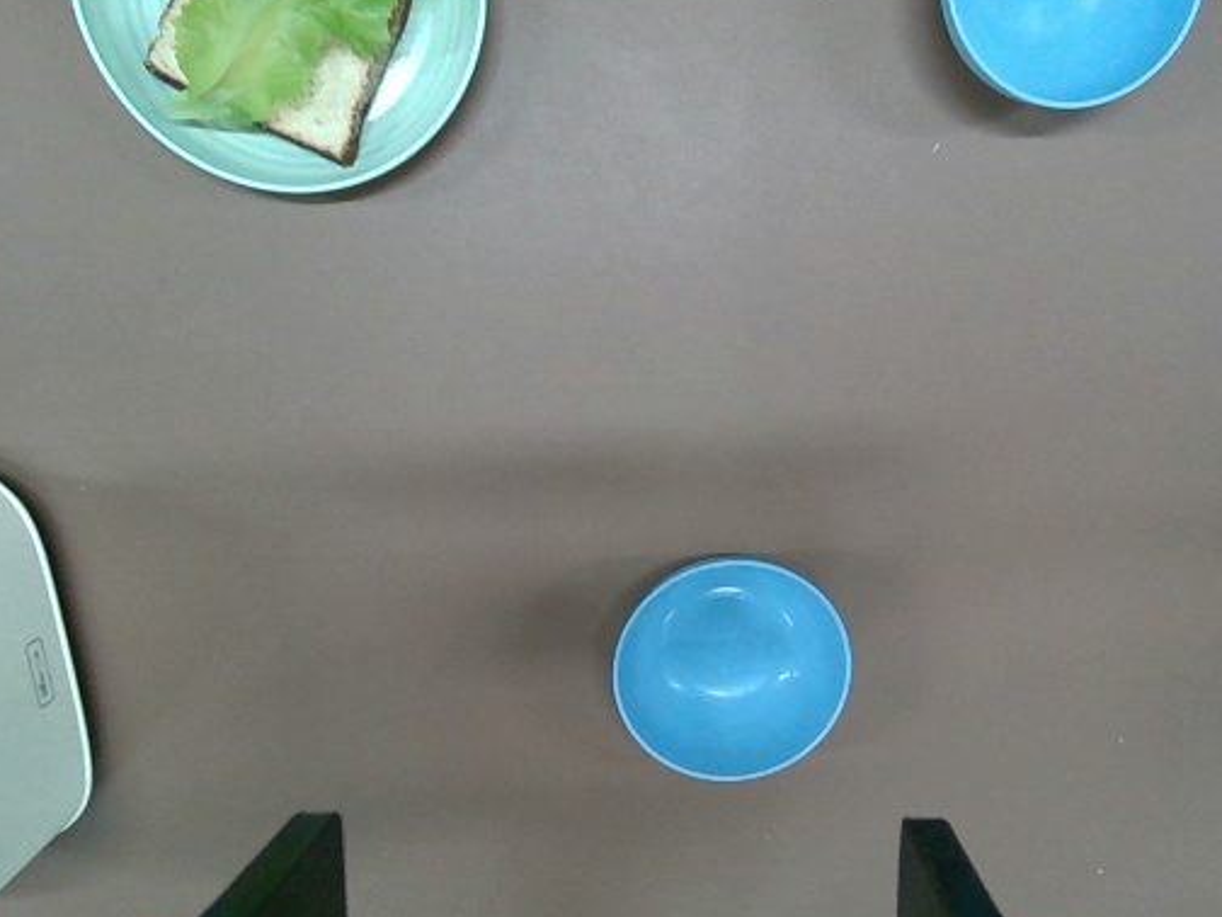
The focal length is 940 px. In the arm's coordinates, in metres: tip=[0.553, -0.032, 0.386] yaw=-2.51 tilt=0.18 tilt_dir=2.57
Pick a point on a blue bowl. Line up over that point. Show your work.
Blue bowl: at (735, 651)
Where the gripper would land: (623, 420)
Gap right in the picture ≈ 0.063 m
Gap up in the picture ≈ -0.143 m
Picture right, in the arm's axes = (cos(yaw), sin(yaw)) = (cos(-2.51), sin(-2.51)) = (-0.807, -0.590)
Picture up, in the arm's axes = (-sin(yaw), cos(yaw)) = (0.590, -0.807)
Move = gap right × picture right + gap up × picture up = 0.063 × (-0.807, -0.590) + (-0.143) × (0.590, -0.807) = (-0.135, 0.078) m
Target = tip + move = (0.553, -0.032) + (-0.135, 0.078) = (0.418, 0.046) m
Length of the move = √((-0.135)² + 0.078²) = 0.156 m
Lined up before the move (within 0.02 m)? 0.156 ≥ 0.02, so no
